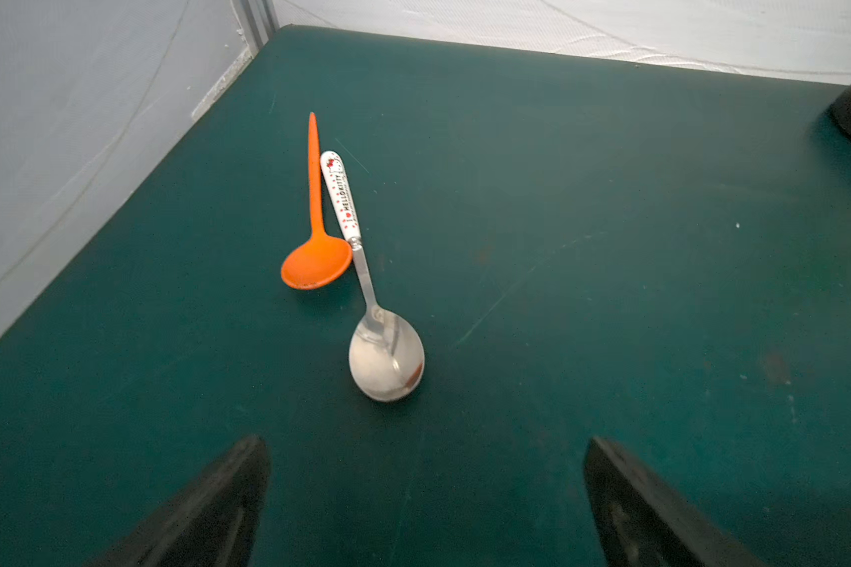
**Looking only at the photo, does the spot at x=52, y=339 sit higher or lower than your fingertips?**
higher

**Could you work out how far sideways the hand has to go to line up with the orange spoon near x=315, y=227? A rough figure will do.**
left by 7 centimeters

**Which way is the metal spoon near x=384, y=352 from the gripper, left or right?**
left

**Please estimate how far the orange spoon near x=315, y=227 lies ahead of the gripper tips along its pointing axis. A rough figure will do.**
about 14 centimeters

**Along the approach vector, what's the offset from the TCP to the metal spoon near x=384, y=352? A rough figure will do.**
about 6 centimeters

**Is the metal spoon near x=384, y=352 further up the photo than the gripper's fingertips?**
yes

